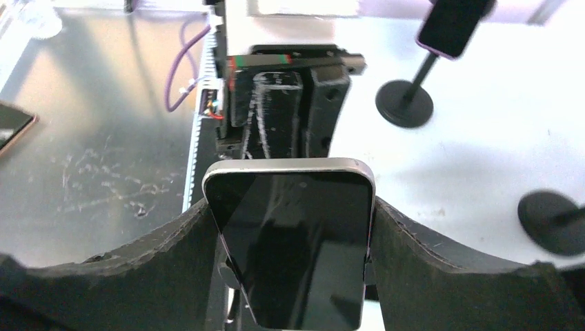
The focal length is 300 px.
Estimate how far from the lens the spot at (530,96) is. Answer: 63 centimetres
In terms of distance from the camera, does the spot at (357,316) exceed the spot at (552,91)? Answer: nope
Need depth of the spot at (11,149) from the camera. Answer: 46 centimetres
depth of the spot at (370,131) Answer: 55 centimetres
Guess how far the spot at (66,229) is from the lens. Answer: 41 centimetres
How far away from the viewer does the spot at (129,145) sit? Answer: 49 centimetres
